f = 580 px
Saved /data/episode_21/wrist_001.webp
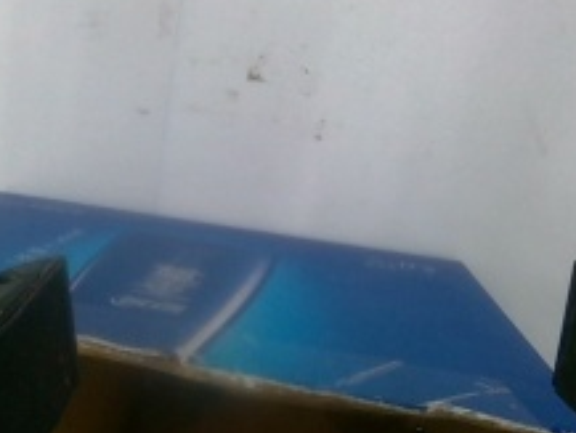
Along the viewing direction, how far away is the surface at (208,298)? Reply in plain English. Around 18.2 cm.
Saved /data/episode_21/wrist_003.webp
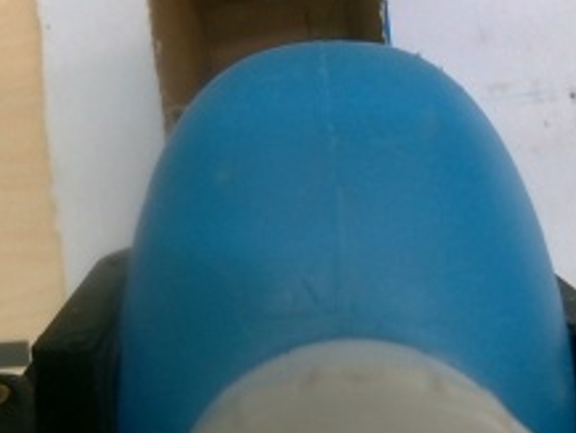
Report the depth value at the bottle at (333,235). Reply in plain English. Its depth is about 7.1 cm.
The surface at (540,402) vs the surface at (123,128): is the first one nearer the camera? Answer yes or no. yes
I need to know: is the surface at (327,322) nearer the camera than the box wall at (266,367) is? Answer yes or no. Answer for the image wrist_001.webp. no
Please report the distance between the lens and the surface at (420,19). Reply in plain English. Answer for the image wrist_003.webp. Close to 40.5 cm.
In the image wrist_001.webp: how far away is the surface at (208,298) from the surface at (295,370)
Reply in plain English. Close to 5.0 cm.
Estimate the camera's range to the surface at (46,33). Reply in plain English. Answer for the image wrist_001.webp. 28.2 cm or so.
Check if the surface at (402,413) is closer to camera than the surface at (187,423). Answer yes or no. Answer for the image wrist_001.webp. yes
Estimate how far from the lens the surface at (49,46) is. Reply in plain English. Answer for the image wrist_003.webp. It's about 42.2 cm away.
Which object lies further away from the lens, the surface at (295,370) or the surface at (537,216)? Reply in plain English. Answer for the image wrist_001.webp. My answer is the surface at (537,216).
